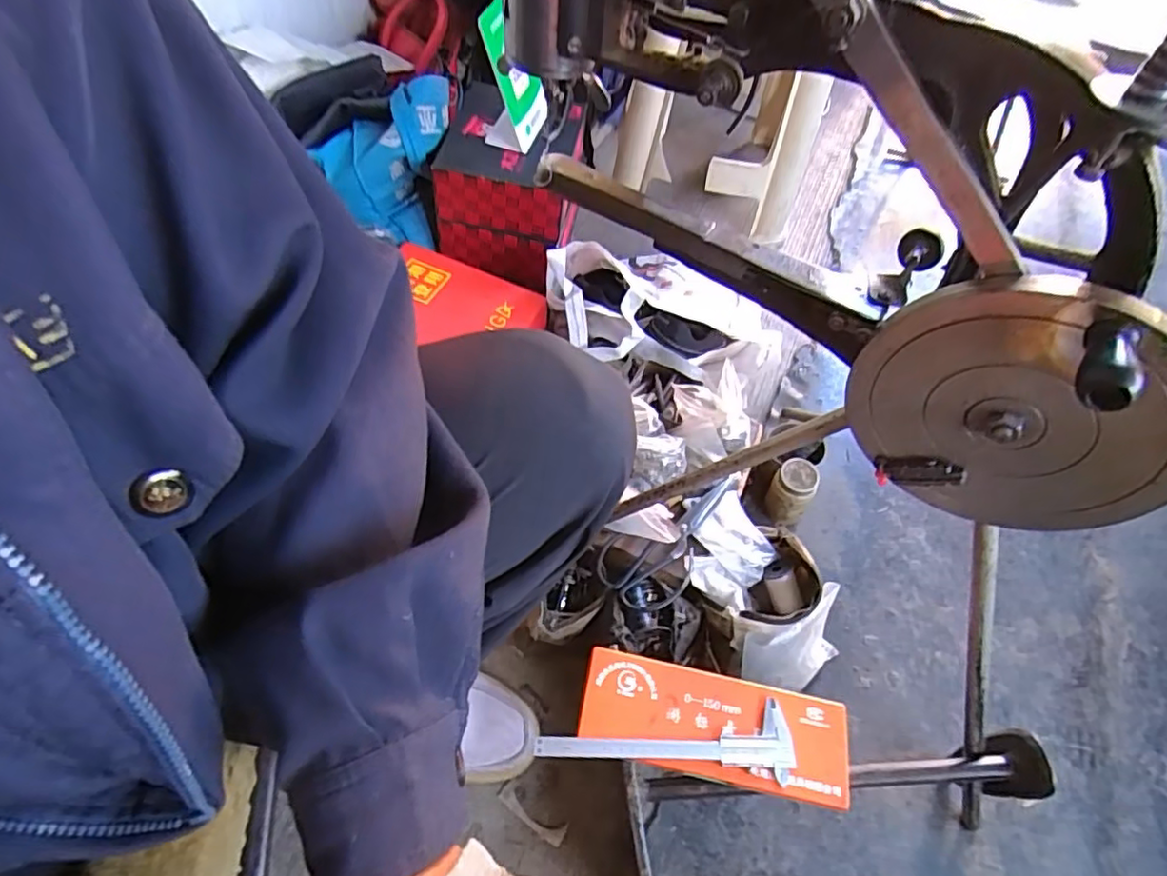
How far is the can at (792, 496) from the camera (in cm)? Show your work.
Edge pixels: (807, 459), (775, 524)
Real size ≈ 9.1 cm
Size in the image = √((807 - 775)² + (524 - 459)²) = 72 px
Focal length ≈ 620 px
Depth = focal length · real size / size in the image = 620 · 9.1 / 72 = 78.4 cm
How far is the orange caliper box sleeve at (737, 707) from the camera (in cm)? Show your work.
Edge pixels: (583, 698), (849, 759)
Real size ≈ 24.7 cm
Size in the image = √((849 - 583)² + (759 - 698)²) = 273 px
Depth = focal length · real size / size in the image = 620 · 24.7 / 273 = 56.1 cm
